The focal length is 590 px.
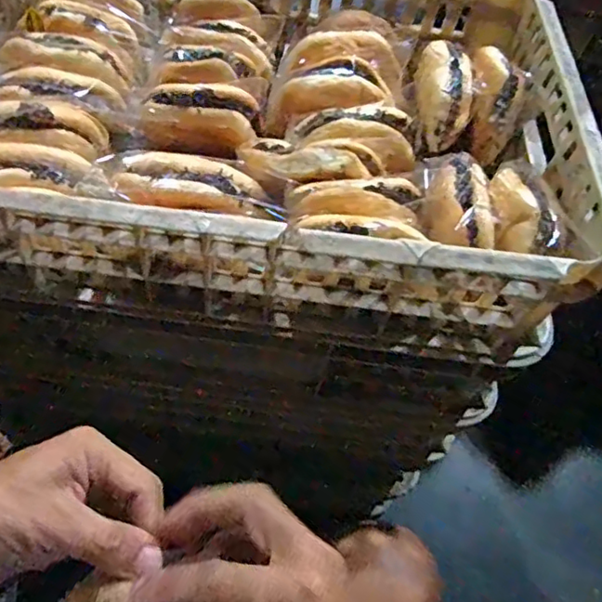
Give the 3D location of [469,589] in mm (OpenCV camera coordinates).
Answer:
(293, 501, 1150)

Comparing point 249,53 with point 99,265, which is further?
point 249,53

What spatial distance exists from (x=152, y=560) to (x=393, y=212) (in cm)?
32.3

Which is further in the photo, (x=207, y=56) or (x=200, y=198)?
(x=207, y=56)

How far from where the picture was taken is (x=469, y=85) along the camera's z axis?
604 mm

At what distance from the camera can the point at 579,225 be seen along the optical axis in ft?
1.60

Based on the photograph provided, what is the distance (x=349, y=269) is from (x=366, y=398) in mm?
220

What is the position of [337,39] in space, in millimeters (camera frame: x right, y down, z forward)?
(40, -285, 620)

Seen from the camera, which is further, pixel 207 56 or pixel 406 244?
pixel 207 56

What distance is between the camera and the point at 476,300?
487 mm

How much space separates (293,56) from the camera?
63.3cm

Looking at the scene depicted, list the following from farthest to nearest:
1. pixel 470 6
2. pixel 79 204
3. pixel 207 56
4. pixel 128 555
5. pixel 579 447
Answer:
pixel 579 447, pixel 470 6, pixel 207 56, pixel 79 204, pixel 128 555

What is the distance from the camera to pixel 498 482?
1.17 meters

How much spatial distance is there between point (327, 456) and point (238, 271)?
0.28m

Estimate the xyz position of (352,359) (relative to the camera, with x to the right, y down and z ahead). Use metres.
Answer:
(0.050, 0.056, 0.605)

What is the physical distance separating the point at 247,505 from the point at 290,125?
410mm

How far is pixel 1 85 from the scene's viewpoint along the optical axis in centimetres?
54.0

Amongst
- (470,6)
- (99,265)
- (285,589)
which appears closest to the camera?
(285,589)

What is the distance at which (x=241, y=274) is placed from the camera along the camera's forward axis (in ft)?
1.56

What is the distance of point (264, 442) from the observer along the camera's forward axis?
2.174 ft

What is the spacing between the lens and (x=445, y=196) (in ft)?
1.66

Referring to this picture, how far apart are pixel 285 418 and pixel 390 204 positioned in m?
0.27

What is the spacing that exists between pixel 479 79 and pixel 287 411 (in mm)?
399
